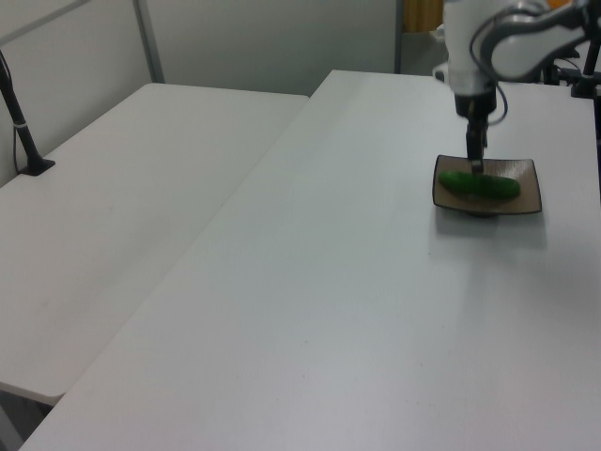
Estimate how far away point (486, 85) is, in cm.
103.5
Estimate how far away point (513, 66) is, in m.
0.90
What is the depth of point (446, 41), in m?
1.02
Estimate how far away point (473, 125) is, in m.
1.09
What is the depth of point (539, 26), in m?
0.86
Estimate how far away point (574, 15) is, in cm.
83.7
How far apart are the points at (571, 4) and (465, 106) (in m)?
0.27
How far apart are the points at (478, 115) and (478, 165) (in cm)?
10.3
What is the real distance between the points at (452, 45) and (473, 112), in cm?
13.6
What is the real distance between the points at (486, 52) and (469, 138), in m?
0.20
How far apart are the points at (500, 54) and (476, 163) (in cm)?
27.6
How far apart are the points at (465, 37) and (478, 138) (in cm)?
19.0
